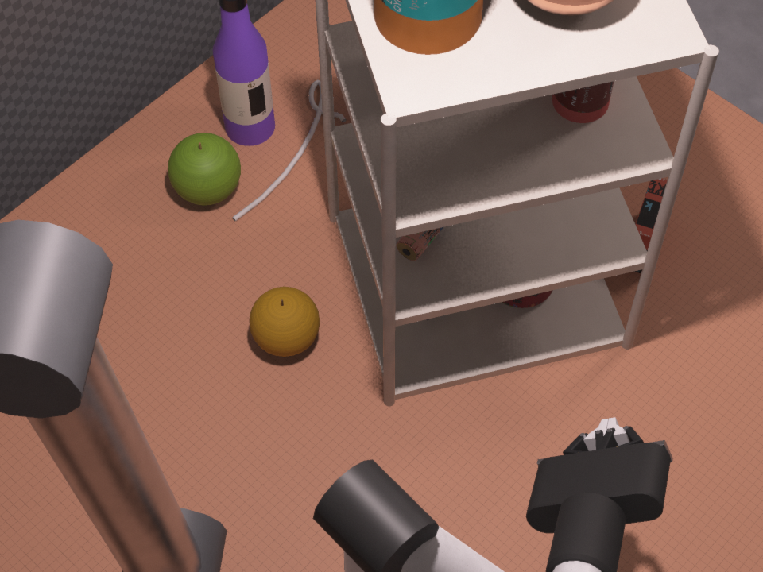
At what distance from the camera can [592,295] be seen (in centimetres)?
156.6

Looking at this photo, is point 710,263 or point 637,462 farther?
point 710,263

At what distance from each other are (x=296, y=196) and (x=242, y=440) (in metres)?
0.314

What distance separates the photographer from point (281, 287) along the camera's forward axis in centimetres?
152.1

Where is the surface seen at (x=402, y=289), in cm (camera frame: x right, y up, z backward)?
(2.0, -0.3, -138.9)

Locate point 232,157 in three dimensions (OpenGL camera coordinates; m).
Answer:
(-0.167, 0.144, -1.607)

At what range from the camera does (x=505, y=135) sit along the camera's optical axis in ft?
4.238

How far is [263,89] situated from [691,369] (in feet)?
1.865

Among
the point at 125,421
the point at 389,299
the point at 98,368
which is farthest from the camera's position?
the point at 389,299

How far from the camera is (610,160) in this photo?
1.277 meters

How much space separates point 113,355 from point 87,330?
28.06 inches

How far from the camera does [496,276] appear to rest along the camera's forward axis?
139.7 cm

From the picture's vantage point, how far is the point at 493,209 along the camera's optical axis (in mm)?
1252

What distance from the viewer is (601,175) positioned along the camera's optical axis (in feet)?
4.158

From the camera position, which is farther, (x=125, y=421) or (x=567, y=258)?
(x=567, y=258)

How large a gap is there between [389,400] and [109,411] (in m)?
0.599

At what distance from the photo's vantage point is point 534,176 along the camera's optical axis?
126.7 centimetres
